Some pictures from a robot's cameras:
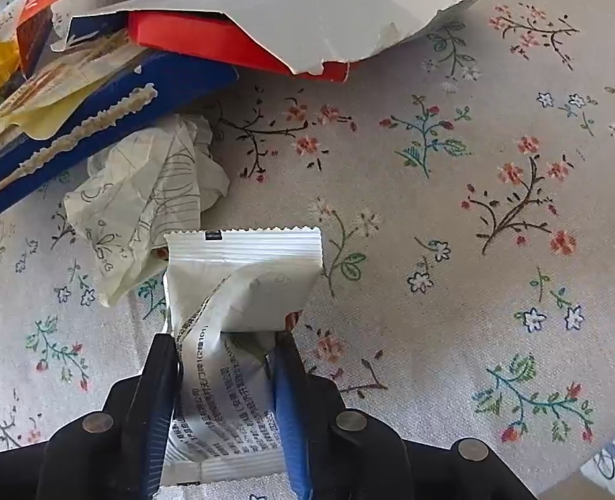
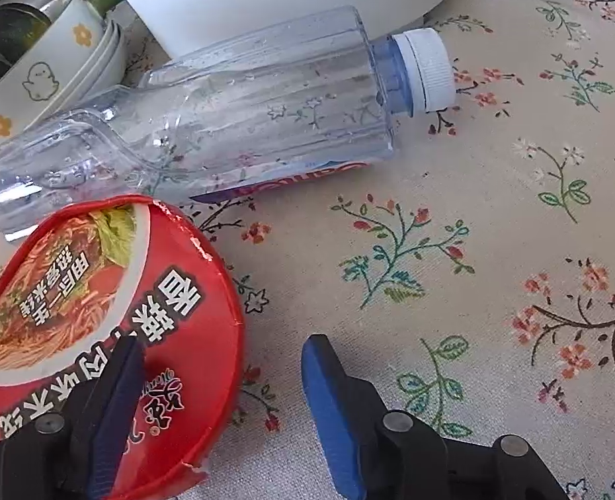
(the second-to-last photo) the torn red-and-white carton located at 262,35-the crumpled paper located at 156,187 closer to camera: The torn red-and-white carton
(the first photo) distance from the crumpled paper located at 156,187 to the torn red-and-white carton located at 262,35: 0.07 metres
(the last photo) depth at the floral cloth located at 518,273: 0.12 metres
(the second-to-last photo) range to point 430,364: 0.14 metres
